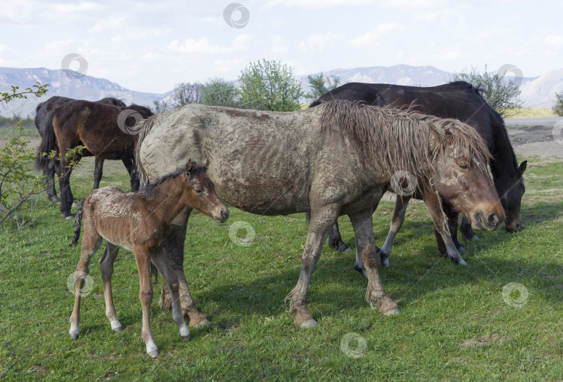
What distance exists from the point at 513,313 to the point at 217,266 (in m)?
4.74

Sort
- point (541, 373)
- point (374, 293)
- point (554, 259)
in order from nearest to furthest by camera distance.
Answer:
point (541, 373)
point (374, 293)
point (554, 259)

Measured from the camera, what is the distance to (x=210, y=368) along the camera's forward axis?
3965 mm

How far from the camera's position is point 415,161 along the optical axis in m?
4.95

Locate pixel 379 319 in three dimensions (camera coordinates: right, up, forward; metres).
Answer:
(1.28, -1.68, 4.96)

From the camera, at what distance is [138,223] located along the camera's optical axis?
4328mm

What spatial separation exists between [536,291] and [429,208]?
1867mm

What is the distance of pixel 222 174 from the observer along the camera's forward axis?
493 cm

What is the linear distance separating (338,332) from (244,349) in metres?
1.16

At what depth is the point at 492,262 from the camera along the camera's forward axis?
668 cm

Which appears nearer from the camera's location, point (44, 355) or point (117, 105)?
point (44, 355)

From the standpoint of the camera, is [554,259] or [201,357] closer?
[201,357]

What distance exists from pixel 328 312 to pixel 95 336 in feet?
9.81

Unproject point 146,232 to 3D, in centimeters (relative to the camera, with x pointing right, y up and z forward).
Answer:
(-153, -46, 430)

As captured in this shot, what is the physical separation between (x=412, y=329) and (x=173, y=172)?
3.47 meters

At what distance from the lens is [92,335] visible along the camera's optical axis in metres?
4.69

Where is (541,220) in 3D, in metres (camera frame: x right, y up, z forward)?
(6.10, -0.70, 8.92)

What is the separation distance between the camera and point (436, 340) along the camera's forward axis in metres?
4.41

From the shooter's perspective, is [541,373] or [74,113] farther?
[74,113]

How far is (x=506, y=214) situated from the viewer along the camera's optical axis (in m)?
8.16

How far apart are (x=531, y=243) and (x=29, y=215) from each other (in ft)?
38.8

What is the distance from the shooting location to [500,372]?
3.81m

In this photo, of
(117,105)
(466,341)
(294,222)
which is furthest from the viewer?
(117,105)
